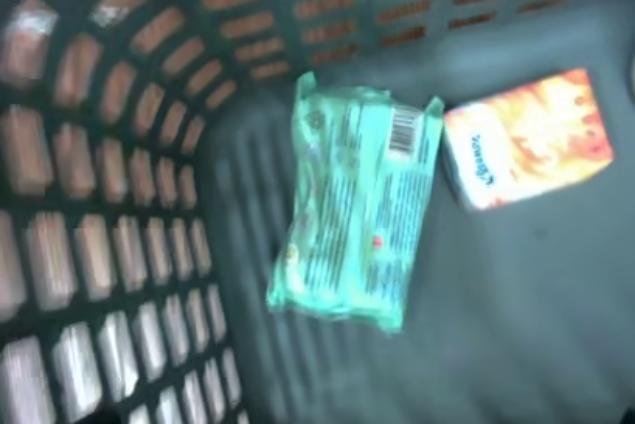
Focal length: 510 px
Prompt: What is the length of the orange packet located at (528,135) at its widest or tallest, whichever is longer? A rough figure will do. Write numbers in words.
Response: eight centimetres

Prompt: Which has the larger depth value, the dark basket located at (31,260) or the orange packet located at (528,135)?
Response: the orange packet

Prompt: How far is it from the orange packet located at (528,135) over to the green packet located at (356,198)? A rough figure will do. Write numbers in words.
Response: nine centimetres

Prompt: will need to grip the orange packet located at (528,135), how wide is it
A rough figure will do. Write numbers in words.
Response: six centimetres

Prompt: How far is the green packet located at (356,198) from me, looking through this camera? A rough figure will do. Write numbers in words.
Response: twenty-six centimetres

